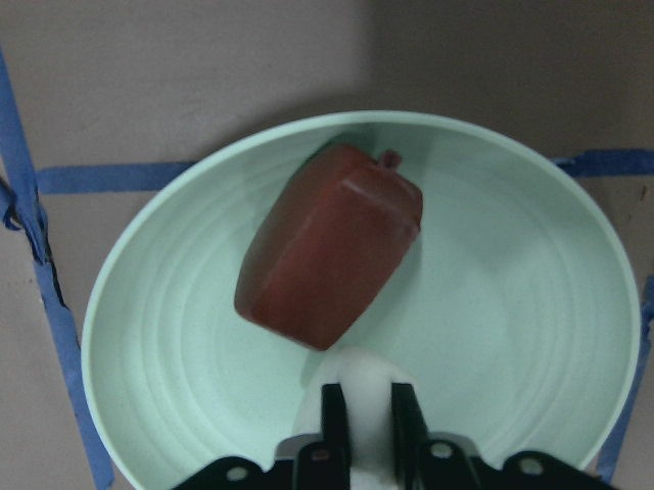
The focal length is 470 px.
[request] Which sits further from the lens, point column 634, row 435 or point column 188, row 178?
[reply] point column 634, row 435
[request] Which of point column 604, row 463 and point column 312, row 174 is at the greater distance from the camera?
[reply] point column 604, row 463
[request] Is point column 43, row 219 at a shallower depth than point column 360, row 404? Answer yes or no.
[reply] no
